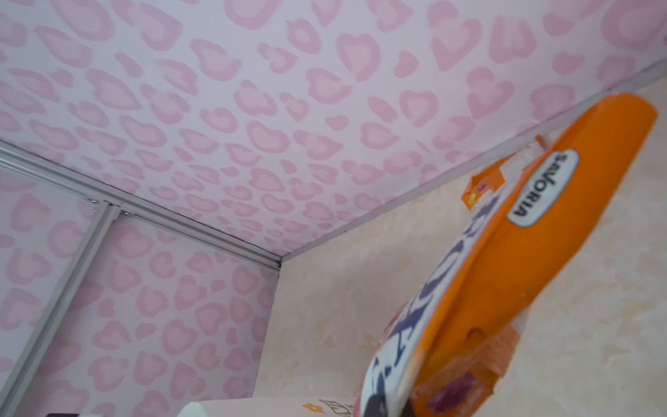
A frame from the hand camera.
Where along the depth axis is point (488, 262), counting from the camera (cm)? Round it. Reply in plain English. About 8 centimetres.
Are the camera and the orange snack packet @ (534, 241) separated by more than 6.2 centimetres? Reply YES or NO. YES
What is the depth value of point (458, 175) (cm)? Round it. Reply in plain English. I'd estimate 55 centimetres.
